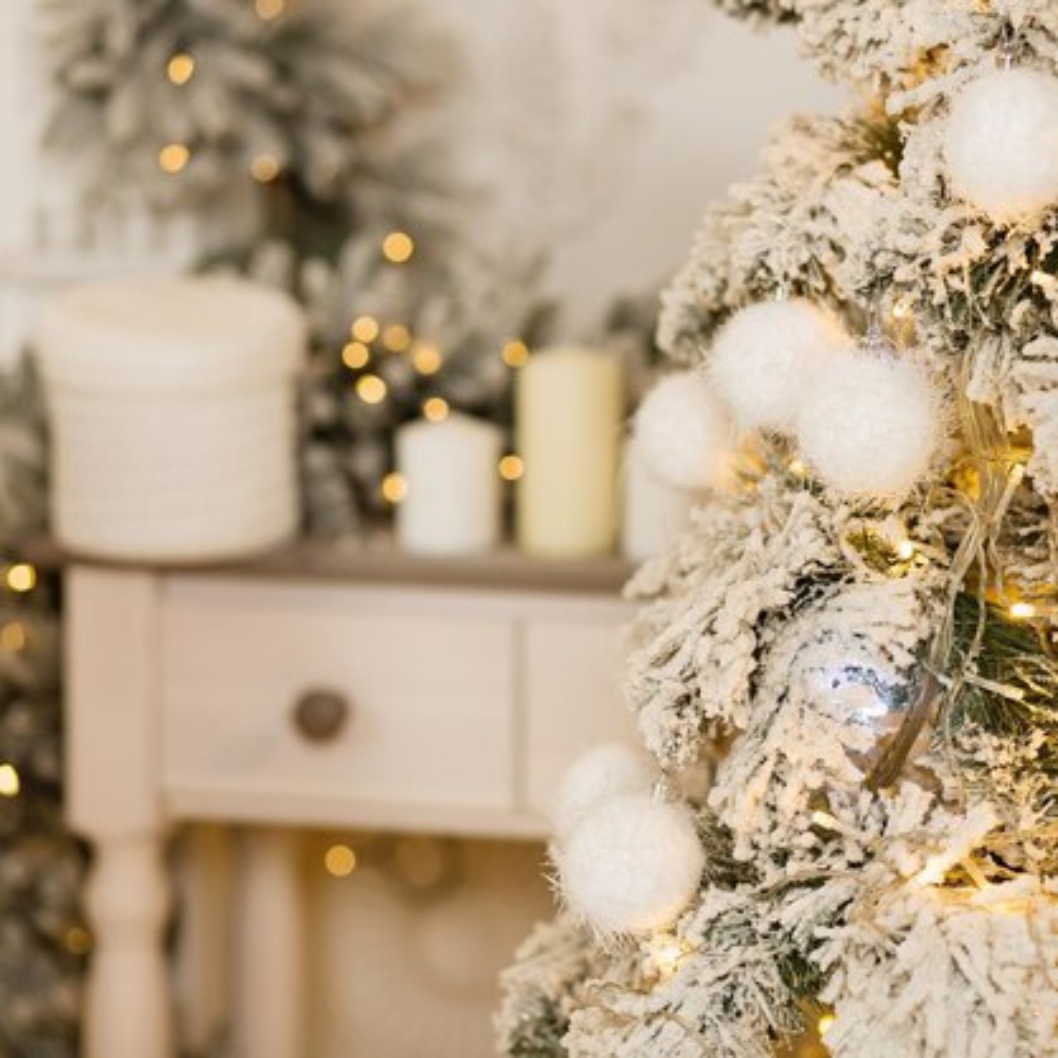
3D dist the stacked white jar at column 173, row 417 to the table drawer at column 359, row 666: 0.2 m
distance from camera to the stacked white jar: 2.2 m
distance from camera to the white pillar candle at column 569, row 452: 2.3 m
point column 496, row 706 camera depth: 2.3 m
the table drawer at column 359, row 666 camera distance: 2.3 m
line length the white pillar candle at column 569, row 452 to point column 496, row 706: 0.2 m
greater camera distance (point column 589, row 457, point column 993, row 691): point column 589, row 457
camera range to point column 133, row 242: 2.6 m
